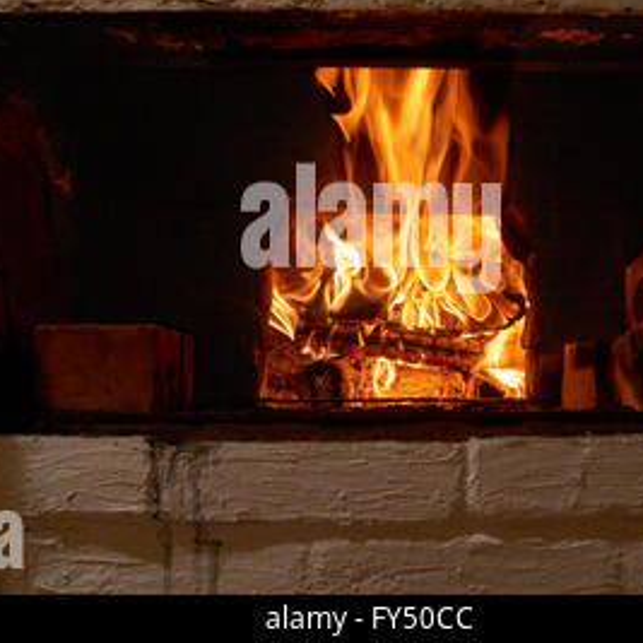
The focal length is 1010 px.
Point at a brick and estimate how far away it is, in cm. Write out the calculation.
Pixel: (461, 567)
Endpoints: (309, 567), (615, 567)
Size in pixels = 615 - 309 = 306 px
Real size ≈ 22.6 cm
Distance from the camera = focal length × real size / size in pixels = 1010 × 22.6 / 306 = 74.6 cm
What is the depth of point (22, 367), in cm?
84.9
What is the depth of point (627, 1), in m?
0.787
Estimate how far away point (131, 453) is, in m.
0.748
